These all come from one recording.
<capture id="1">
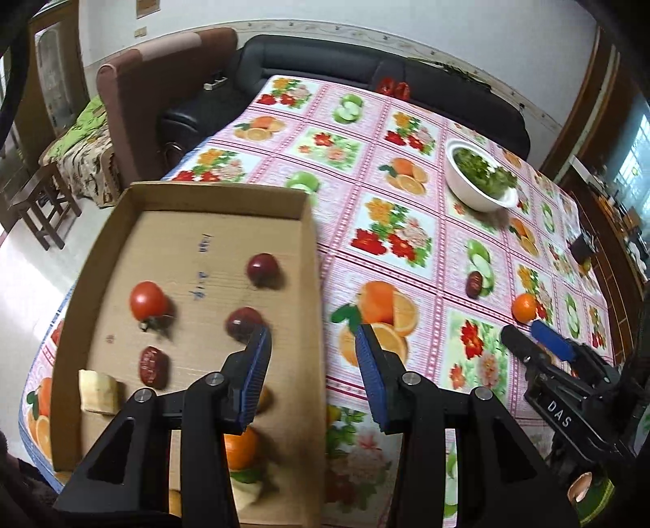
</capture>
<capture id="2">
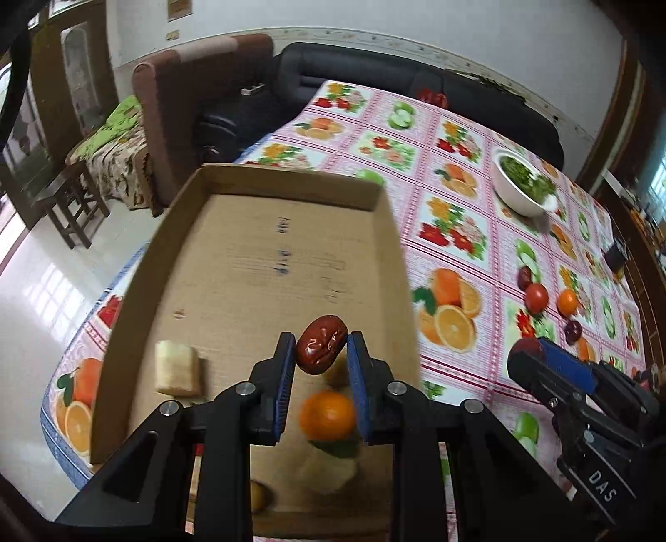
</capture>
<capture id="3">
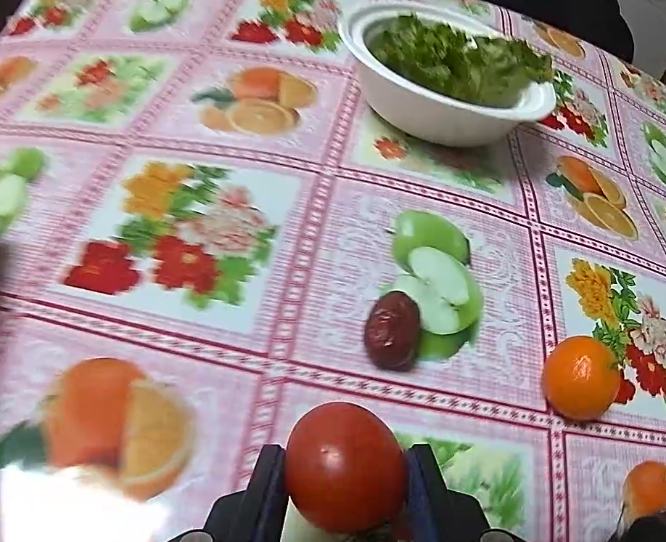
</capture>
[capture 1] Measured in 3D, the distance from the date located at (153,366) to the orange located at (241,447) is 8.4 cm.
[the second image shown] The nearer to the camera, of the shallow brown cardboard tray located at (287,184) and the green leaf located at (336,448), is the green leaf.
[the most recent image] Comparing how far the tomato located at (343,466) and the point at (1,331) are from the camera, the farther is the point at (1,331).
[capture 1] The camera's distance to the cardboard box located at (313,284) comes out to 18.8 cm.
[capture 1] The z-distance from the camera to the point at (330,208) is 28.2 cm.
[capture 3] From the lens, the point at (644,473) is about 15.5 cm away.
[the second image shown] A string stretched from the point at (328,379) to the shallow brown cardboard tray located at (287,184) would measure 19.6 cm.
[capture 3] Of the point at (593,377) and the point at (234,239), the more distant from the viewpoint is the point at (234,239).
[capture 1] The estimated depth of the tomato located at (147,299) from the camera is 15.7 cm.
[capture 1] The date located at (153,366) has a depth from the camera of 14.2 cm.
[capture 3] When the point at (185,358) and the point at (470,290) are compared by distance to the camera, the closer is the point at (185,358).
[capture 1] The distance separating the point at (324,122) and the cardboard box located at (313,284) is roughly 32.2 cm.
